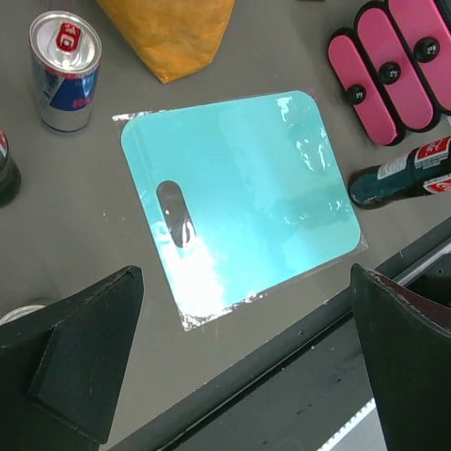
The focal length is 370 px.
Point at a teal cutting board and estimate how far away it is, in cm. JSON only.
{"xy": [247, 206], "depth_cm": 48.4}
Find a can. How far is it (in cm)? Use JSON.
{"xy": [65, 42], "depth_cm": 28.4}
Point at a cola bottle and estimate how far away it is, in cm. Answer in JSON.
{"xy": [445, 164], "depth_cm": 43.2}
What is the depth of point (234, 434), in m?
0.43
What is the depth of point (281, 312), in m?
0.48
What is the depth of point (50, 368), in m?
0.08
